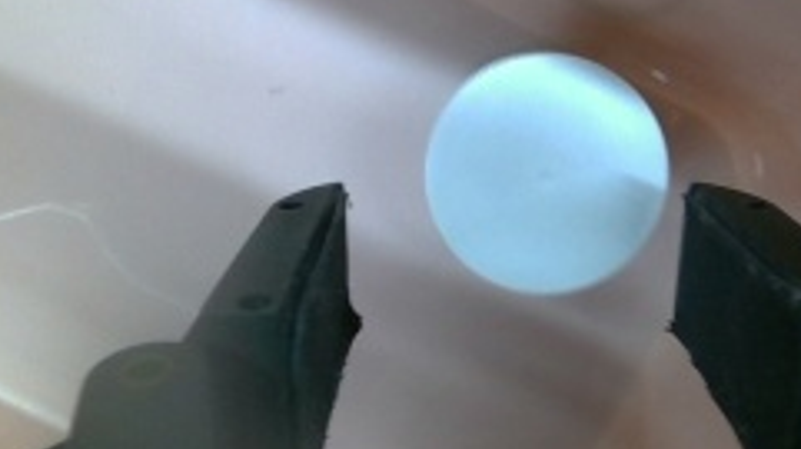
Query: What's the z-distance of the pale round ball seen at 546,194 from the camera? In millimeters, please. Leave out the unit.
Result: 117
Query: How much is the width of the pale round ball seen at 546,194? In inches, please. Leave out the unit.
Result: 1.5
